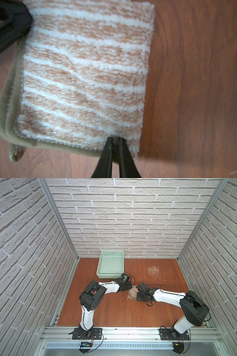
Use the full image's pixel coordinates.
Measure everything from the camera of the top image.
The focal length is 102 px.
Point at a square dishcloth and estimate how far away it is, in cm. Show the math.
Location: (85, 71)
Edge pixels: (23, 64), (146, 79)
Size in the image = sqrt((146 - 23)**2 + (79 - 64)**2) = 124 px
Real size ~ 11.0 cm
Depth = focal length * real size / size in the image = 102 * 11.0 / 124 = 9.0 cm
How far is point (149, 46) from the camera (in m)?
0.085
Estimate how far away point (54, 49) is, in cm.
8.5
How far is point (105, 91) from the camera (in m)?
0.086
